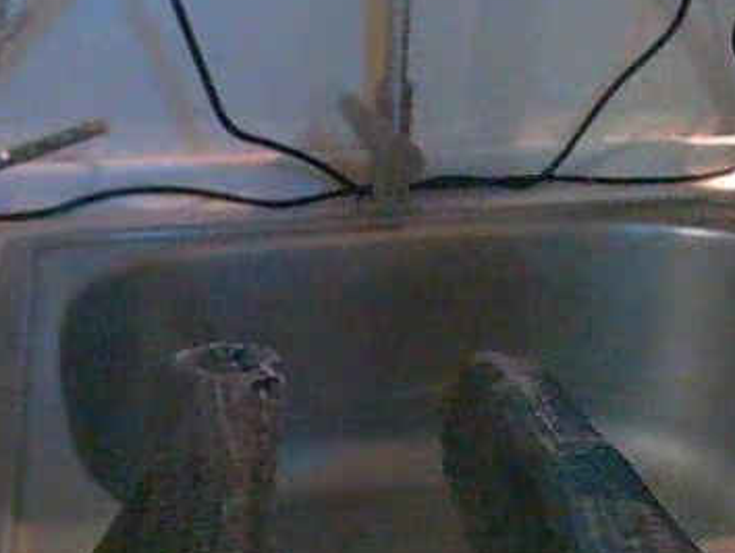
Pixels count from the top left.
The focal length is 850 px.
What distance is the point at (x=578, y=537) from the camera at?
That's 2.7 in.
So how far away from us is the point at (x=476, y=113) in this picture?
It's about 26.3 in away.
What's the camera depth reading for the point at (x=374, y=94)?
Around 24.3 in.
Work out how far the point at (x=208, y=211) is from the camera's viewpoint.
Its depth is about 23.2 in.
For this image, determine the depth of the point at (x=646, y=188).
27.5 in from the camera.
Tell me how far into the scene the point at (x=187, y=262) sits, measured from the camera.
Estimated at 19.9 in.
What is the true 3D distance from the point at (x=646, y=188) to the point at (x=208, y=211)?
They're about 13.9 in apart.
